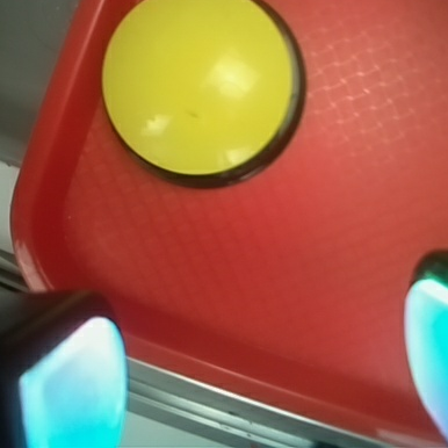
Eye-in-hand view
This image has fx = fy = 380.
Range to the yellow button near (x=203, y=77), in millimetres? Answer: 133 millimetres.
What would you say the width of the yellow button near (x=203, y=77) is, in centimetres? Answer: 7.5 centimetres.
